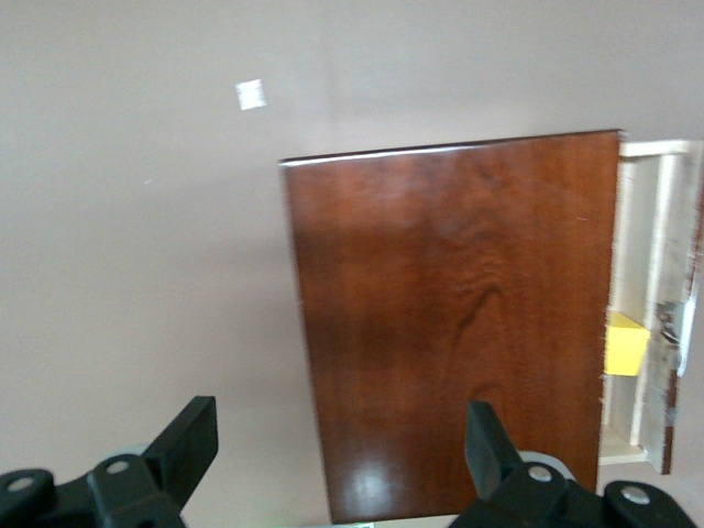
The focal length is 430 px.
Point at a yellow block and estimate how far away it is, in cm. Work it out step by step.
Pixel: (627, 338)
Edge pixels: (618, 374), (631, 320)
Span in the image = √((631 − 618)² + (374 − 320)²) = 56 px
Real span ≈ 5.3 cm
Distance from the camera = focal length × real span / span in the image = 430 × 5.3 / 56 = 40.7 cm
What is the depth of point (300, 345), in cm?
58.3
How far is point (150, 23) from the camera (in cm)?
47.4
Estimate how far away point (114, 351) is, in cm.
58.3
